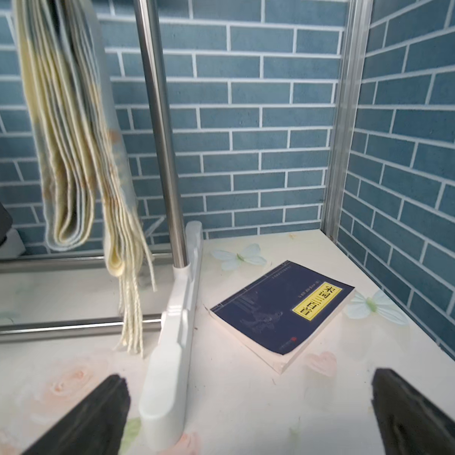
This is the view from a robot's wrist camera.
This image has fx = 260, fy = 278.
How far past the fingertips, in the pointing direction, is the dark blue book located at (276, 311) in mm? Roughly is fine. Digits only.
220
The gripper must shift which way to line up with the dark blue book located at (276, 311), left or right?
right
